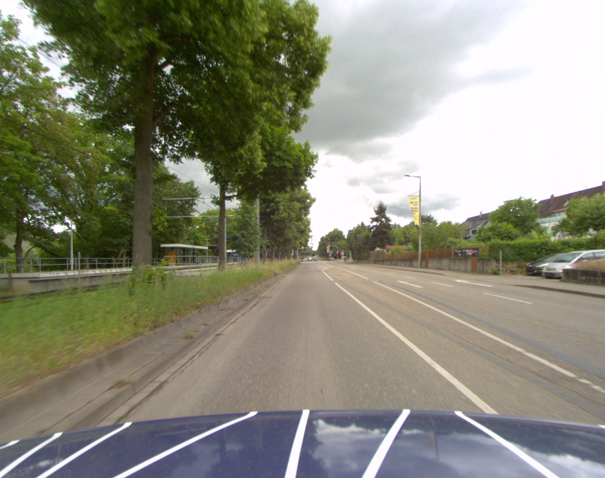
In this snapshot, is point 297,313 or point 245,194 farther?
point 245,194

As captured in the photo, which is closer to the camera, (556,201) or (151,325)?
(151,325)

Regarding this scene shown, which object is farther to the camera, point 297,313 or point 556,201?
point 556,201

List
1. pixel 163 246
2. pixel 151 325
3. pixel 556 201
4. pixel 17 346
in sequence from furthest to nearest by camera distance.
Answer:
pixel 556 201, pixel 163 246, pixel 151 325, pixel 17 346

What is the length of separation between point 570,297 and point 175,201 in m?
34.7

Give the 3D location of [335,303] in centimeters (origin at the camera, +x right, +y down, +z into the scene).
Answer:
(120, 237, 1068)

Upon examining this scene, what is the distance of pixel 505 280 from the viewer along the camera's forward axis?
59.3ft

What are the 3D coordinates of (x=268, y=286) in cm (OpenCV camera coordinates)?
(-187, 263, 1611)

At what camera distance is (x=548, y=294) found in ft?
39.3

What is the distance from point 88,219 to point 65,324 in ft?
94.4

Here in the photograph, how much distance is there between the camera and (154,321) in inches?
226

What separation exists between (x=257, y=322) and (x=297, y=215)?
24802 millimetres

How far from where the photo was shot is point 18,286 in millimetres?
16629

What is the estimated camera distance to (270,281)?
1867 cm

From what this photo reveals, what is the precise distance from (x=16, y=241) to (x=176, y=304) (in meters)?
21.3

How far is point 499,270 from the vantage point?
71.4 feet

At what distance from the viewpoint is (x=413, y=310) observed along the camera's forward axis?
28.8 ft

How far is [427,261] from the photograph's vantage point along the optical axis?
1356 inches

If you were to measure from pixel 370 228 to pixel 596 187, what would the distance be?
3937cm

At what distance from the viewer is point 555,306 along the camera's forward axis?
29.8 feet

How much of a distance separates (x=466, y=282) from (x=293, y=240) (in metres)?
35.1

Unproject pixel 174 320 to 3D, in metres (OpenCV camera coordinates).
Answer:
(-2.55, 1.61, 5.82)

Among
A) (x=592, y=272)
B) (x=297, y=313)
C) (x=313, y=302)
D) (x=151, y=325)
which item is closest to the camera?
(x=151, y=325)
